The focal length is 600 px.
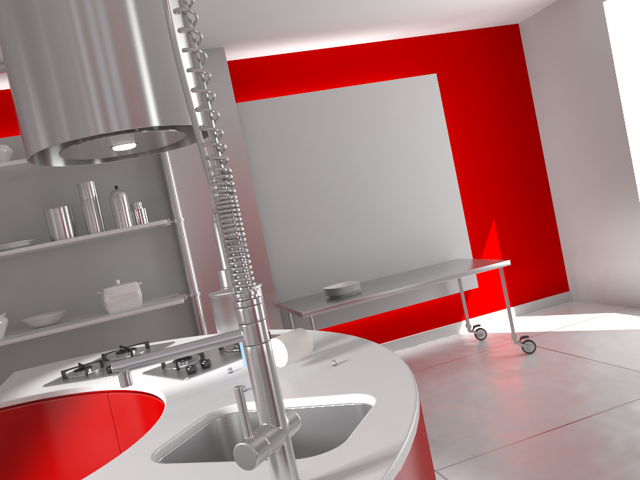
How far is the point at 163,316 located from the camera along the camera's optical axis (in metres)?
4.31

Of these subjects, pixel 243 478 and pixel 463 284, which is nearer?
pixel 243 478

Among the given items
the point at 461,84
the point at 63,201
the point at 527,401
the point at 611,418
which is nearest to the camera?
the point at 611,418

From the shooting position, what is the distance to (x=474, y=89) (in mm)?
5397

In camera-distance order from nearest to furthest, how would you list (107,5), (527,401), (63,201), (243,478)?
(243,478), (107,5), (527,401), (63,201)

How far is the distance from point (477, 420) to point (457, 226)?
2.03 metres

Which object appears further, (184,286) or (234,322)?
(184,286)

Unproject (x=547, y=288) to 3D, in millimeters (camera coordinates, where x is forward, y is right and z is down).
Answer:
(5584, 2095, 442)

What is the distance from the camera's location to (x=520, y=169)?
552cm

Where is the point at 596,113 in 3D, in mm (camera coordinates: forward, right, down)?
(4890, 2226, -1020)

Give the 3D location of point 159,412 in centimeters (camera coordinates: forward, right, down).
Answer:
(175, -47, 50)

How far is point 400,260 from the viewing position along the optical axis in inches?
191

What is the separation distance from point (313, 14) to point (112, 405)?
3.04 meters

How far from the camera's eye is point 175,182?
404 cm

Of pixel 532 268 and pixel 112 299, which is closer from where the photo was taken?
pixel 112 299

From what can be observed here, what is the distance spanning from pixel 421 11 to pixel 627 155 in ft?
6.33

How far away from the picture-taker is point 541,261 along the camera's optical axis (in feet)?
18.3

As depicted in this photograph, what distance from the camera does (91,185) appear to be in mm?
3759

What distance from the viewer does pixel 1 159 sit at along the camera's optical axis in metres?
3.66

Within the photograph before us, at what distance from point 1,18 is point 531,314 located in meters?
4.76

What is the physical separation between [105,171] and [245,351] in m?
3.67

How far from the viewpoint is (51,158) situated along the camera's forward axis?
2.24m

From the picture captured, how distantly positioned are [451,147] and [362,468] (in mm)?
4665
